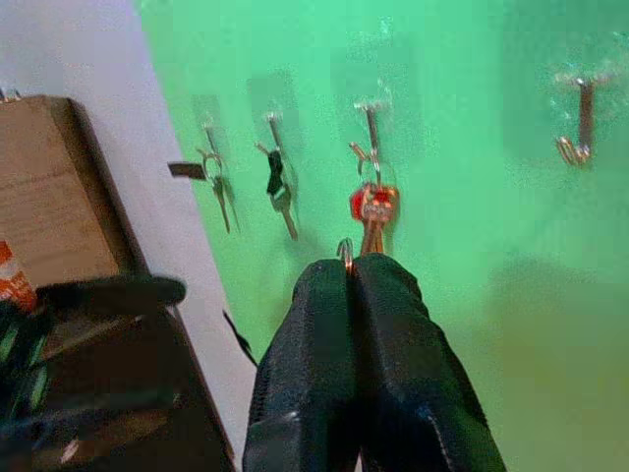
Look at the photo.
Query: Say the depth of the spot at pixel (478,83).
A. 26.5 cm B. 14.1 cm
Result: B
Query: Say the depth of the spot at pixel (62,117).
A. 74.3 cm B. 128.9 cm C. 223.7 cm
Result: A
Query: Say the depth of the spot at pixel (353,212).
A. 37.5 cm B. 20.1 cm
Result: B
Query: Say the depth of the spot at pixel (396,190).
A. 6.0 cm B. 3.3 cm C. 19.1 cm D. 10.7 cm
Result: C
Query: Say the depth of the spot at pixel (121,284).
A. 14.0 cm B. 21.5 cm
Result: B
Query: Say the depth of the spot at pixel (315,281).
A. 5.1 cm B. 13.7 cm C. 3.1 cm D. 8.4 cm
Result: D
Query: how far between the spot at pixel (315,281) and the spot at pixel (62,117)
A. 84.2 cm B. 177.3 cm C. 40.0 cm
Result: A
